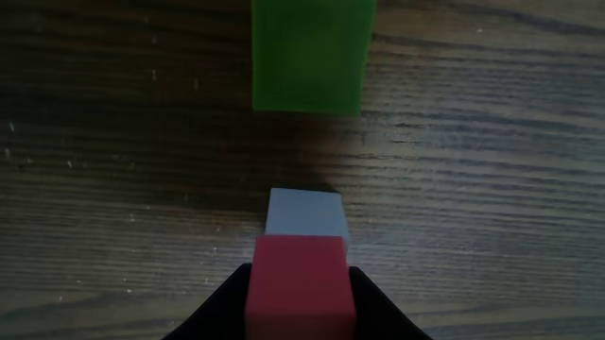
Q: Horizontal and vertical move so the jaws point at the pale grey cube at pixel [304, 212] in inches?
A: Go 0.1 in to the right and 0.7 in up.
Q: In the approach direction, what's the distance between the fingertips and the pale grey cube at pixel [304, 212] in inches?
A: Looks like 0.6 in.
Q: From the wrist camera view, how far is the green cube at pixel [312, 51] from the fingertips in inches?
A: About 2.7 in.
